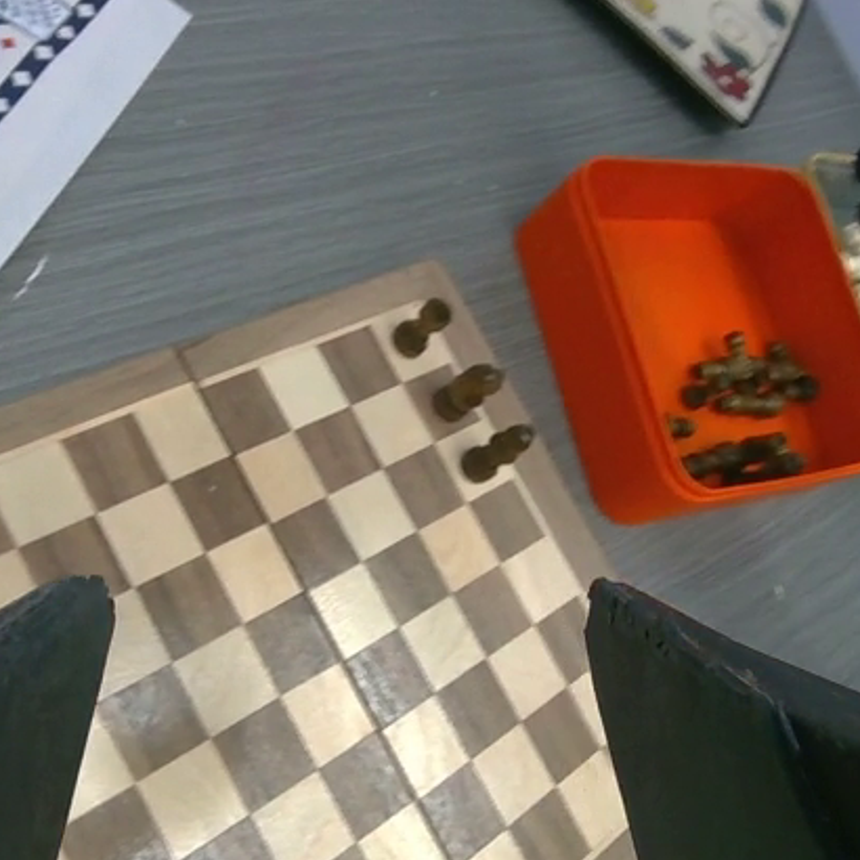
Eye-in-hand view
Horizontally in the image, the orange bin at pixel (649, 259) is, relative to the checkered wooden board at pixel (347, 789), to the right.
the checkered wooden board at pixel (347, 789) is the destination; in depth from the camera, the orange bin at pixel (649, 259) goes closer
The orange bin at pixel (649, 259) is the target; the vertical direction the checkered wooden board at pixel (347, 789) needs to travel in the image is up.
